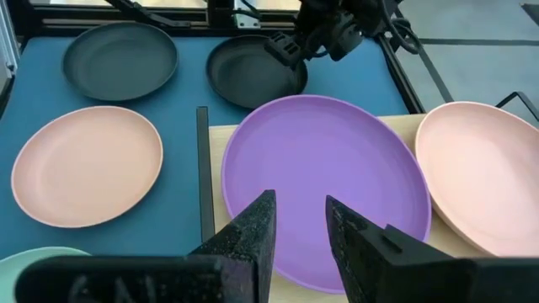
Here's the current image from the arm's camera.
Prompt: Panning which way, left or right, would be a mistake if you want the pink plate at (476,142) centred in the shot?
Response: Left

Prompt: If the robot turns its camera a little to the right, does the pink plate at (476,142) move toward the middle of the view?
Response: Yes

